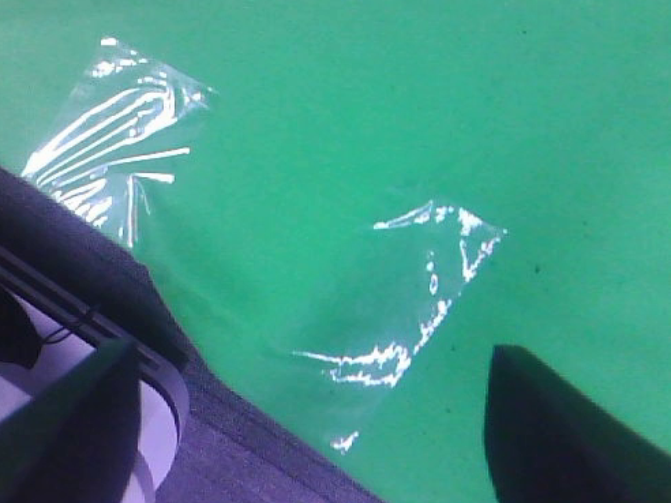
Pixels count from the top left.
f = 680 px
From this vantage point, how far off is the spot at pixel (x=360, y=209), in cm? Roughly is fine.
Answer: approximately 31 centimetres
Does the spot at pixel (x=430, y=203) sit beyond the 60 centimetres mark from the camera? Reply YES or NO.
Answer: NO
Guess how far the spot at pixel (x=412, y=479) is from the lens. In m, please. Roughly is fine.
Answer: approximately 0.32 metres
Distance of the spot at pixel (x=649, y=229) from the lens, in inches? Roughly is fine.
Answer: approximately 13 inches
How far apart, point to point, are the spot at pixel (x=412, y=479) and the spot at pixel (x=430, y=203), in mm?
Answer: approximately 126 millimetres
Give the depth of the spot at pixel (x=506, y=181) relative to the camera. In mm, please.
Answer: approximately 319 millimetres
